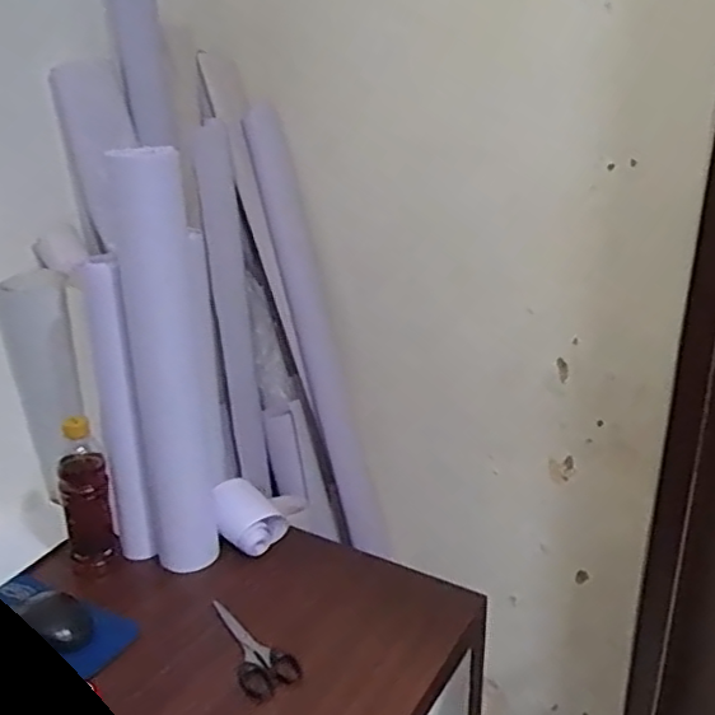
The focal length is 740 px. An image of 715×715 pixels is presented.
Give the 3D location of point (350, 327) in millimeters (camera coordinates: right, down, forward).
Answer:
(-11, -48, 1169)

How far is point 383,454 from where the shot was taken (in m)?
1.21

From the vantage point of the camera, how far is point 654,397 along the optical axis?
3.141 ft

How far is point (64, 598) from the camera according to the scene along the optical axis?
31.51 inches

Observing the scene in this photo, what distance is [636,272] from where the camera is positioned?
939mm

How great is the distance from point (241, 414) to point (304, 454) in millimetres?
125

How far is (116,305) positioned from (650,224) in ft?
2.16

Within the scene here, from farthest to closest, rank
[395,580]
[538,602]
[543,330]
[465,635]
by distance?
[538,602], [543,330], [395,580], [465,635]

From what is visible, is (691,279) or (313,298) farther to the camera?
(313,298)

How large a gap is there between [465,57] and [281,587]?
77.7 centimetres

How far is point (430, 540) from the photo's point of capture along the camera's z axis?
3.989 ft

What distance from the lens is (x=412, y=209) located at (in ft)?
3.71

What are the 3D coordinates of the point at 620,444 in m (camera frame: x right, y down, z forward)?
(0.357, 0.119, 1.001)

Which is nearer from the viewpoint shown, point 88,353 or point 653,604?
point 88,353

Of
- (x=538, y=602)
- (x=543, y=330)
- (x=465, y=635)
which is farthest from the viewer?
(x=538, y=602)

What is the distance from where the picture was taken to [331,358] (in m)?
1.19

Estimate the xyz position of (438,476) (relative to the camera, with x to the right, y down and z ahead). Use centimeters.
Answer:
(13.1, 19.3, 119.7)

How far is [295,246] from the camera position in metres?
1.20

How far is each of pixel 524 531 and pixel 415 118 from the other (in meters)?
0.66

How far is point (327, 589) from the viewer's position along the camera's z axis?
85.6cm

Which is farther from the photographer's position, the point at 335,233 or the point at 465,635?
the point at 335,233

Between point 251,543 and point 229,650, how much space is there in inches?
6.58

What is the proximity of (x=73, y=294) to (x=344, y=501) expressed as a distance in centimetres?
58.6
